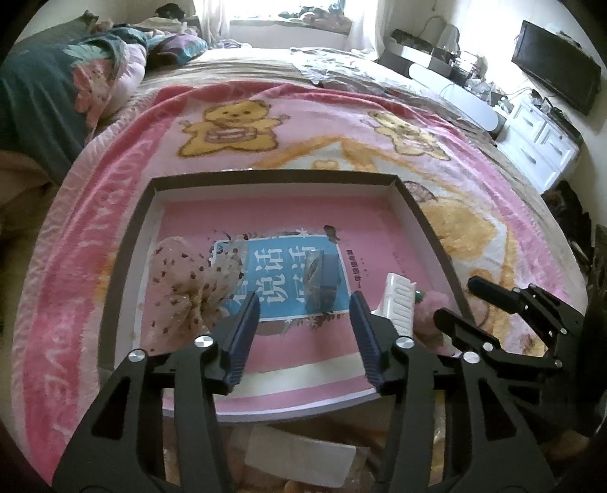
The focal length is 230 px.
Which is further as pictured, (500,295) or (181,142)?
(181,142)

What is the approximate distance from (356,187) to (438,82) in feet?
6.67

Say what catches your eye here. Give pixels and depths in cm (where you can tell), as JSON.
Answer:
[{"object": "dotted tulle bow", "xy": [186, 281], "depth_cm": 16.2}, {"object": "pink teddy-bear blanket", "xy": [342, 125], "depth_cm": 42.1}, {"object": "shallow box", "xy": [125, 243], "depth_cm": 16.7}, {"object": "dark screen", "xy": [558, 76]}, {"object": "small blue packet", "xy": [323, 277], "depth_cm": 16.5}, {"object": "white comb clip", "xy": [397, 303], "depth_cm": 16.6}]

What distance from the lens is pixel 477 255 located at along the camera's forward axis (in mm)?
266

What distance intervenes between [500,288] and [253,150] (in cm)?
34.9

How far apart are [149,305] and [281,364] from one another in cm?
12.7

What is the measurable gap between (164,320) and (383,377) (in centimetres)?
14.8

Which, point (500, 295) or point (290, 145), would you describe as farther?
point (290, 145)

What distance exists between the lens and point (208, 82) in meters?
0.56

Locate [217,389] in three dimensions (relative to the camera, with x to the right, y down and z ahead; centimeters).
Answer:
(-2.9, 5.0, 6.4)

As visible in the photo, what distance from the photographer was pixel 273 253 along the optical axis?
0.22 meters

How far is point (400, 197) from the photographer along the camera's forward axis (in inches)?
10.67

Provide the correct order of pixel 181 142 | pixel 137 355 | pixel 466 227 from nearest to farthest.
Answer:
pixel 137 355
pixel 466 227
pixel 181 142

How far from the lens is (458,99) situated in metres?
1.28

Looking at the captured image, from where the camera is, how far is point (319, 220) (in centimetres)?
25.6

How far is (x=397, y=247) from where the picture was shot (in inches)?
9.79

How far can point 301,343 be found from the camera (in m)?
0.17

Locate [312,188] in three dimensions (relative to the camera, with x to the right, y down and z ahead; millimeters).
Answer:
(11, -62, 269)
